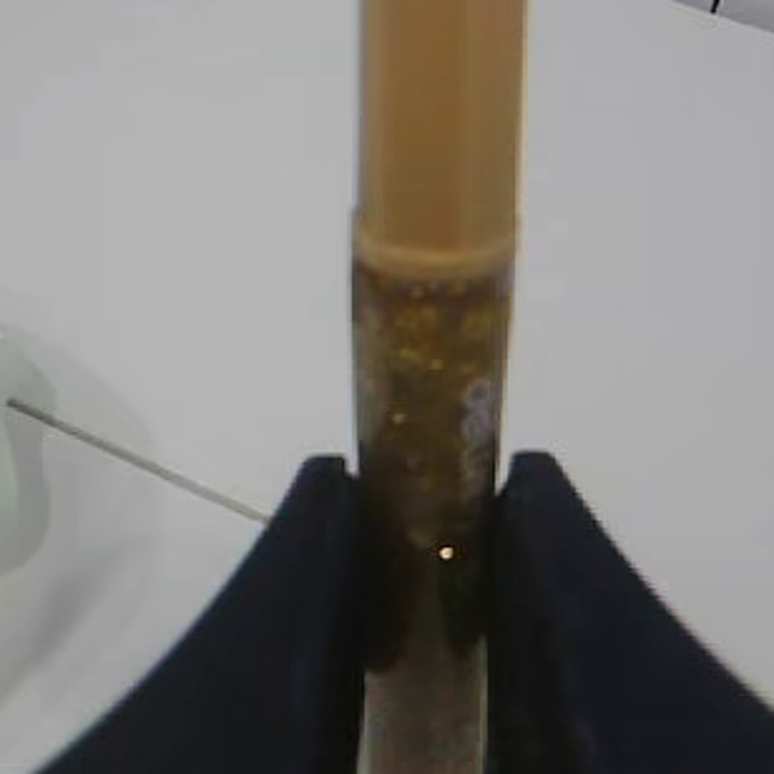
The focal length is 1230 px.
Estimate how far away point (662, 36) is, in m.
0.851
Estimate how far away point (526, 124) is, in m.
0.735
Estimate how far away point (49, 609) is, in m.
0.436
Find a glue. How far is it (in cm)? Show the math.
Position in the image: (438, 282)
Opposite edges: (352, 356), (506, 361)
Apparent span = √((506 - 352)² + (361 - 356)²) = 154 px
True span ≈ 1.3 cm
Distance from the camera = focal length × true span / apparent span = 1230 × 1.3 / 154 = 10.4 cm
